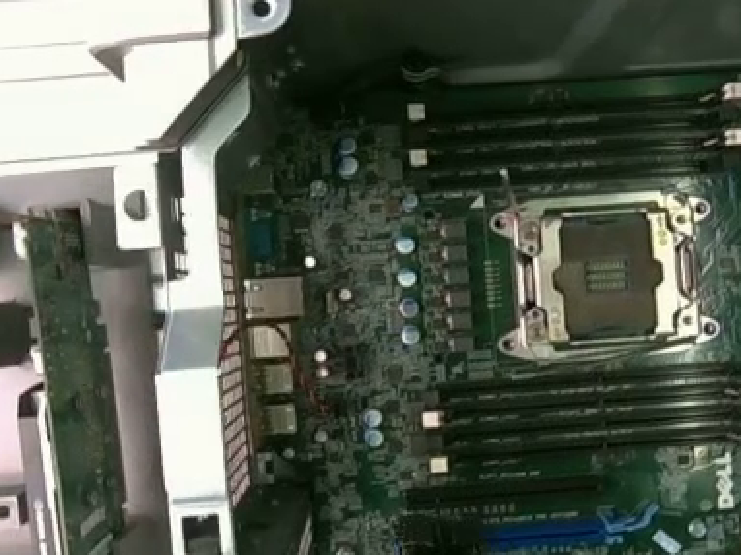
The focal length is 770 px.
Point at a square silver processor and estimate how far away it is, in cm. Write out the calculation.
Position in the image: (608, 286)
Edge pixels: (515, 282), (695, 268)
Size in the image = sqrt((695 - 515)^2 + (282 - 268)^2) = 181 px
Physical size ≈ 8.3 cm
Depth = focal length * physical size / size in the image = 770 * 8.3 / 181 = 35.3 cm
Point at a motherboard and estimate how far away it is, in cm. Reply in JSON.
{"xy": [584, 321], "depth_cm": 35.1}
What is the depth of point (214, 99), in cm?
21.6
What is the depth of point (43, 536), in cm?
29.3
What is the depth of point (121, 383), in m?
0.36
